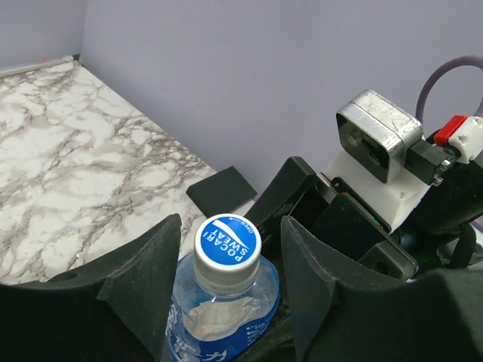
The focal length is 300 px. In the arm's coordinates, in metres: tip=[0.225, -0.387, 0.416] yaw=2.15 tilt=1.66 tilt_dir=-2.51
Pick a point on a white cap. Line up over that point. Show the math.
White cap: pixel (227, 239)
Going straight down, the gripper lands: below the picture
Offset right in the picture ≈ -0.006 m
Offset up in the picture ≈ -0.018 m, after correcting for the viewing angle (in raw pixels, the point is above the landing spot)
Picture right, in the arm's axes = (cos(yaw), sin(yaw)) = (cos(2.15), sin(2.15)) = (-0.547, 0.837)
Picture up, in the arm's axes = (-sin(yaw), cos(yaw)) = (-0.837, -0.547)
Move = offset right × picture right + offset up × picture up = -0.006 × (-0.547, 0.837) + (-0.018) × (-0.837, -0.547) = (0.018, 0.005) m
Target = tip + move = (0.225, -0.387) + (0.018, 0.005) = (0.243, -0.382) m
Length of the move = √(0.018² + 0.005²) = 0.019 m
Lined up to begin with (within 0.02 m)? 0.019 < 0.02, so yes
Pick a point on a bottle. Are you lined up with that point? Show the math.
Bottle: pixel (225, 298)
Going straight down, the gripper lands: below the picture
Offset right in the picture ≈ 0.006 m
Offset up in the picture ≈ -0.033 m, after correcting for the viewing angle (in raw pixels, the point is above the landing spot)
Picture right, in the arm's axes = (cos(yaw), sin(yaw)) = (cos(2.15), sin(2.15)) = (-0.547, 0.837)
Picture up, in the arm's axes = (-sin(yaw), cos(yaw)) = (-0.837, -0.547)
Move = offset right × picture right + offset up × picture up = 0.006 × (-0.547, 0.837) + (-0.033) × (-0.837, -0.547) = (0.024, 0.023) m
Target = tip + move = (0.225, -0.387) + (0.024, 0.023) = (0.249, -0.364) m
Length of the move = √(0.024² + 0.023²) = 0.033 m
Lined up (within 0.02 m)? 0.033 ≥ 0.02, so no
